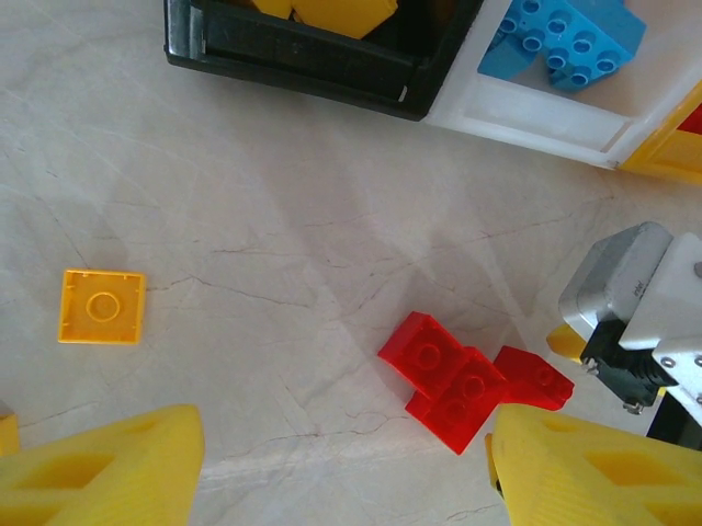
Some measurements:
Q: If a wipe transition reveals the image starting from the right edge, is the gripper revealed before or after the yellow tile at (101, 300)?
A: before
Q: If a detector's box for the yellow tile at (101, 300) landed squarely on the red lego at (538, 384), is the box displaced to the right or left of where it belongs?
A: right
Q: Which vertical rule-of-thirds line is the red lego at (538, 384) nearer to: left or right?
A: right
